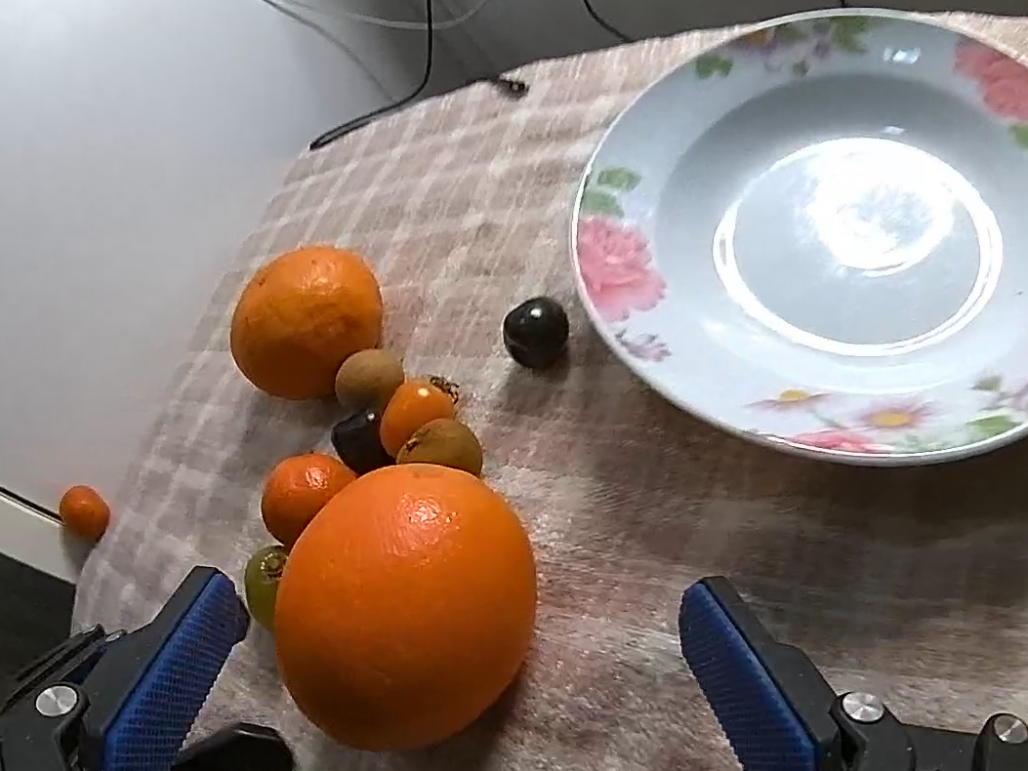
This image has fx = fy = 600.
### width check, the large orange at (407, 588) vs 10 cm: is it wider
No

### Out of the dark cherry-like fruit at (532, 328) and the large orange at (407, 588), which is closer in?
large orange

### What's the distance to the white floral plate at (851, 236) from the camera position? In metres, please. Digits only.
0.148

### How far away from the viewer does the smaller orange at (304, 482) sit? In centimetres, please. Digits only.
20.5

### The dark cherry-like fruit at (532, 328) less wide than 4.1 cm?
Yes

